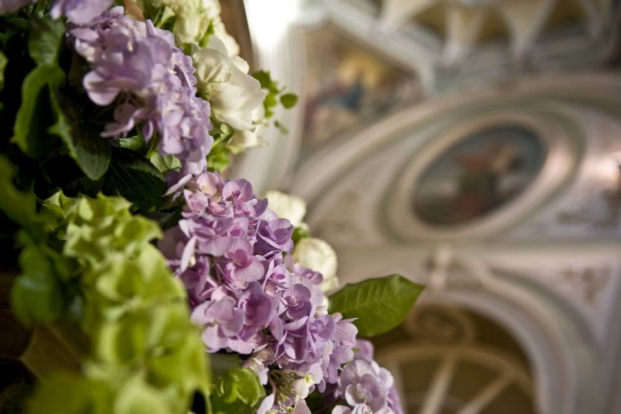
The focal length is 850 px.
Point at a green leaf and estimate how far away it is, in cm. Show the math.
Pixel: (376, 303)
Edges: (329, 312), (424, 288)
Apparent size = sqrt((424 - 329)**2 + (312 - 288)**2) = 98 px
Physical size ~ 7.6 cm
Depth = focal length * physical size / apparent size = 850 * 7.6 / 98 = 65.9 cm
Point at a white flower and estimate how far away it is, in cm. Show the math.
Pixel: (226, 85)
Edges: (205, 48), (251, 127)
Apparent size = sqrt((251 - 205)**2 + (127 - 48)**2) = 91 px
Physical size ~ 6.7 cm
Depth = focal length * physical size / apparent size = 850 * 6.7 / 91 = 62.6 cm
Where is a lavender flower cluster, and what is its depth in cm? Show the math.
Pixel: (145, 85)
Edges: (82, 2), (205, 167)
Apparent size = sqrt((205 - 82)**2 + (167 - 2)**2) = 206 px
Physical size ~ 13.0 cm
Depth = focal length * physical size / apparent size = 850 * 13.0 / 206 = 53.6 cm
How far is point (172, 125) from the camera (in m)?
0.544
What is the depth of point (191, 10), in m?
0.641
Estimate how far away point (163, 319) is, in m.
0.449
